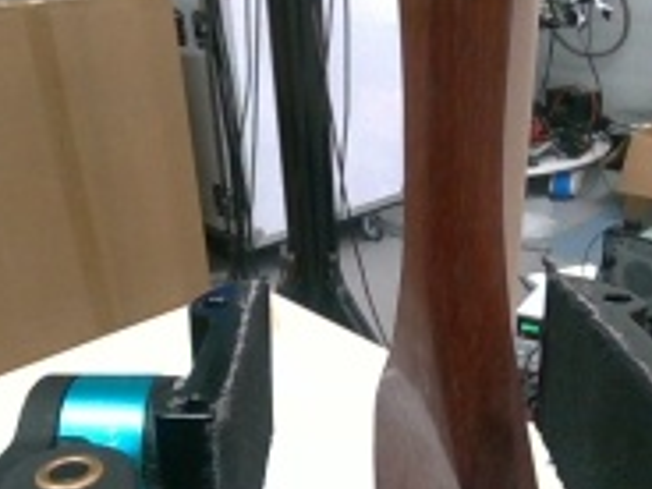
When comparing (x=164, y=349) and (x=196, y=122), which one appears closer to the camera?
(x=164, y=349)

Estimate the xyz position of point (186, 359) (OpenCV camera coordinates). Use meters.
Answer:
(-0.131, 0.108, 0.714)

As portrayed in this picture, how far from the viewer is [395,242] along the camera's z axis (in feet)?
9.026

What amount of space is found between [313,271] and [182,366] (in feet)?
3.174

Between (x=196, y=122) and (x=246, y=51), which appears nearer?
(x=246, y=51)

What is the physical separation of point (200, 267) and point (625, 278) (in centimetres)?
122.0

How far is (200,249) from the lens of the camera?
2.321 metres

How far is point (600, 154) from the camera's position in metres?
3.168

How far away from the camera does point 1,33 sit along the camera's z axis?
184.3 cm

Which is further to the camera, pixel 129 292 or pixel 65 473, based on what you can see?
pixel 129 292

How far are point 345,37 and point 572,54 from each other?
64.64 inches

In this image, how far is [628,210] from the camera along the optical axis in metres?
2.766

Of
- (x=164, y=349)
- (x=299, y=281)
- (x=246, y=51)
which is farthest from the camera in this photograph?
(x=246, y=51)

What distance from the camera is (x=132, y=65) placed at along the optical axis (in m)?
2.068

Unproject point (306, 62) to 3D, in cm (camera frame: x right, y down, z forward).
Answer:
(-3.7, -34.4, 149.9)

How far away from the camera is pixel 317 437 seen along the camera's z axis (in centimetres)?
57.5

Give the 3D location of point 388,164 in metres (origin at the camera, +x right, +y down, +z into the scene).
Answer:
(0.221, -0.281, 2.793)

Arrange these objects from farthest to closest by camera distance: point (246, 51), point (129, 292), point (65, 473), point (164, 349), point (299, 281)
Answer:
point (129, 292) > point (246, 51) > point (299, 281) > point (164, 349) > point (65, 473)

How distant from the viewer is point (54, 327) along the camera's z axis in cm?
207.4

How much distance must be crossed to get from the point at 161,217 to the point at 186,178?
13.4 cm

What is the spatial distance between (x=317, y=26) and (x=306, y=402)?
1013mm

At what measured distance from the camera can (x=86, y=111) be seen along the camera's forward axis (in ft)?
6.601

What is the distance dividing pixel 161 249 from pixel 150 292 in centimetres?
12.8
